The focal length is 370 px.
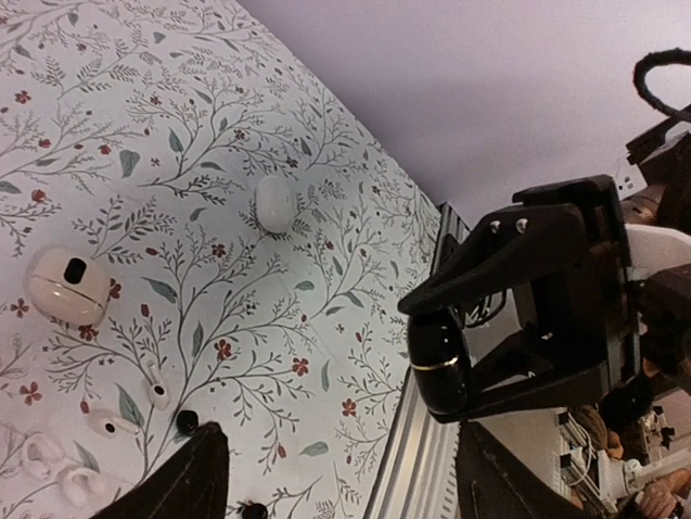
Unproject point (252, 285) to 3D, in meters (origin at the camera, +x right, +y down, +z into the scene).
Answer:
(-0.081, 0.022, 0.316)

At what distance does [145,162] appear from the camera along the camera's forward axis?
0.291m

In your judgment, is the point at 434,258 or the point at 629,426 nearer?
the point at 434,258

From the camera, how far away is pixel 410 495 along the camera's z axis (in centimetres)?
31.8

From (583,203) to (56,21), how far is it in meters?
0.505

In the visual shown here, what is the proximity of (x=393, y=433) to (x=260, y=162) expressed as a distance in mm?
324

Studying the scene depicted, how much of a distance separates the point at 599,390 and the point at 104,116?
1.348 ft

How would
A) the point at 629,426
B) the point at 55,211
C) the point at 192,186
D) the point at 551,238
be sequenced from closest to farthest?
the point at 551,238, the point at 55,211, the point at 192,186, the point at 629,426

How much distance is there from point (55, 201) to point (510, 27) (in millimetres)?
686

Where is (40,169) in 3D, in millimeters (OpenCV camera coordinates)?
(-235, -68, 213)

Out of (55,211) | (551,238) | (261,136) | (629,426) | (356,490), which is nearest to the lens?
(551,238)

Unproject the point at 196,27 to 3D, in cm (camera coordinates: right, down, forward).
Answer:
(-21.7, -33.8, 43.9)

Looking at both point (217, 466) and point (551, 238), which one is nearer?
point (217, 466)

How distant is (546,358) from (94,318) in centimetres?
25.8

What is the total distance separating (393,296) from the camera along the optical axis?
0.455m

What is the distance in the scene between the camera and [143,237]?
26.0cm

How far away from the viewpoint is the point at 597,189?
0.418 feet

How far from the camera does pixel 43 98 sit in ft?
0.760

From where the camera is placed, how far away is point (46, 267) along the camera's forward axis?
0.176 m

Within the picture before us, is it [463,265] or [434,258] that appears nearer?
[463,265]

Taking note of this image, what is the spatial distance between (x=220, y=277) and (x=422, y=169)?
536mm

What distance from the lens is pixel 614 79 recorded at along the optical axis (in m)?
0.493

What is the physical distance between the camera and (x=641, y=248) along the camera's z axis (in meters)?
0.140
